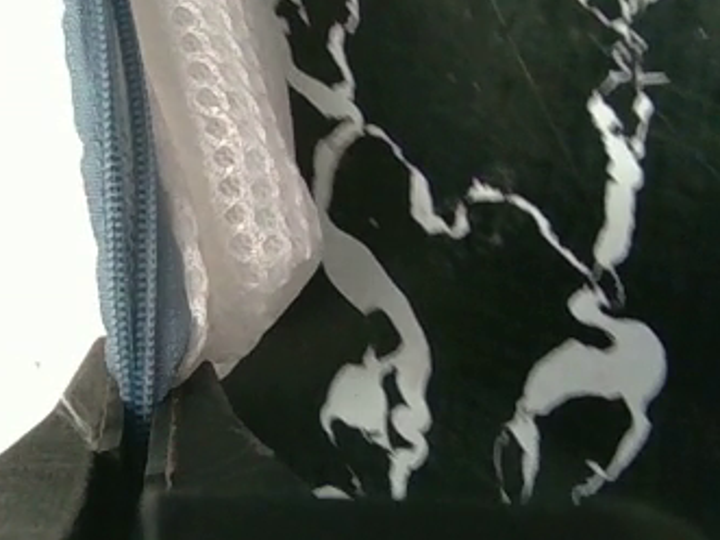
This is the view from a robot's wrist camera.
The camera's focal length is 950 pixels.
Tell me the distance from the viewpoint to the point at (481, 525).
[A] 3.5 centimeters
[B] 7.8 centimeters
[A] 3.5 centimeters
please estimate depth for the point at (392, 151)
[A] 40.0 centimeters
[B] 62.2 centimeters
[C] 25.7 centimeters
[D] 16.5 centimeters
[D] 16.5 centimeters
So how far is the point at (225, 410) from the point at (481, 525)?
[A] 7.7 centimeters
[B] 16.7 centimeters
[A] 7.7 centimeters
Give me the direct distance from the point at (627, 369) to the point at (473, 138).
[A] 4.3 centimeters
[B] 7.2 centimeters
[A] 4.3 centimeters
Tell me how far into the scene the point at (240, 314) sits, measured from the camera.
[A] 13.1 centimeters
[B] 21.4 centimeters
[A] 13.1 centimeters
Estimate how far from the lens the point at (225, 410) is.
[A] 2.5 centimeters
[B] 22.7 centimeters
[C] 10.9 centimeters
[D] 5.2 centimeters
[C] 10.9 centimeters
